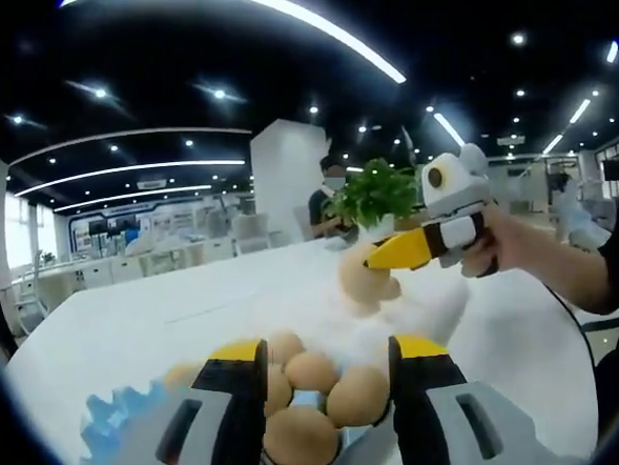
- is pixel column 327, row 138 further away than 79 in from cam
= yes
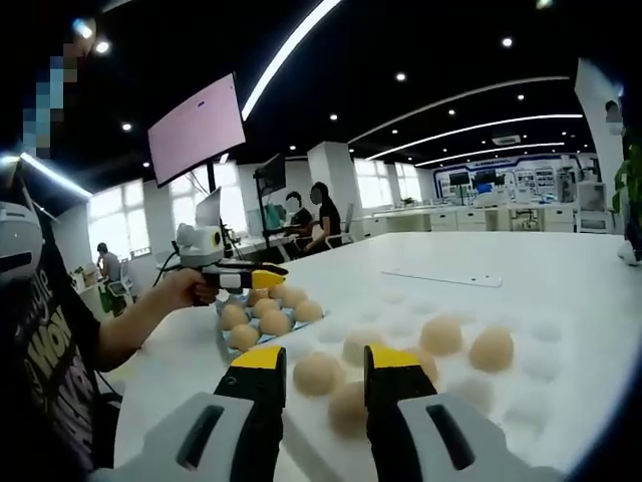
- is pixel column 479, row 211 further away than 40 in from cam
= yes
